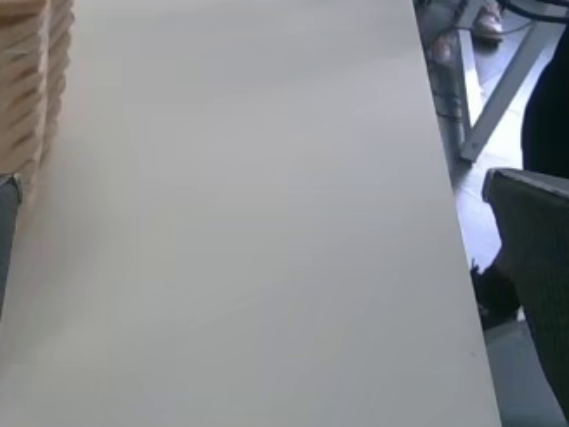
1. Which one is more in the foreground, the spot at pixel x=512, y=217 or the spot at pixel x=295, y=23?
The spot at pixel x=512, y=217 is closer to the camera.
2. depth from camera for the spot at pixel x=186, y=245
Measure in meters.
0.235 m from the camera.
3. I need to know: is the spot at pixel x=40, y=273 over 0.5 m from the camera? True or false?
false
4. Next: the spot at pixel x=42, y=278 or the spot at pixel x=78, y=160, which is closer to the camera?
The spot at pixel x=42, y=278 is nearer the lens.
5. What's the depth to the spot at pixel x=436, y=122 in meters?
Approximately 0.346 m.
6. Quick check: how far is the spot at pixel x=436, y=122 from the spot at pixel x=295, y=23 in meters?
Close to 0.098 m.
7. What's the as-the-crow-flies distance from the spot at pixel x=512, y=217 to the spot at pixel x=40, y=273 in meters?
Looks like 0.151 m.
